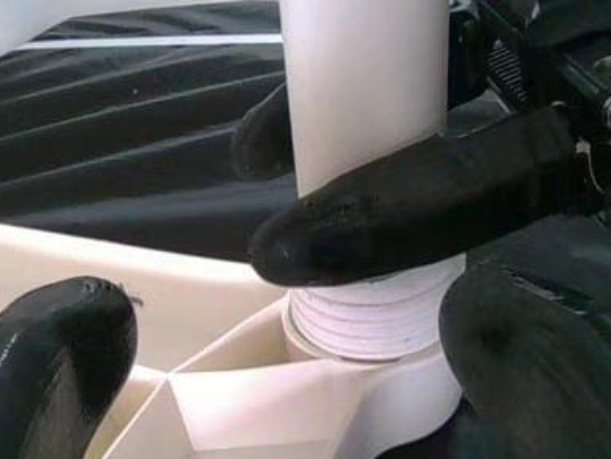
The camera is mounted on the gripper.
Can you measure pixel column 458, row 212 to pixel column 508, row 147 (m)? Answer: 0.016 m
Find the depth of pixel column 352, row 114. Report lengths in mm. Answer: 149 mm
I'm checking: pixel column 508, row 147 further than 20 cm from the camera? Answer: no
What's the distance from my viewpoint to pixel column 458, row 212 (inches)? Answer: 5.3 in
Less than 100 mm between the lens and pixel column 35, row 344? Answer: yes
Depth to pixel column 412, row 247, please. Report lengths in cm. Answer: 13.6 cm
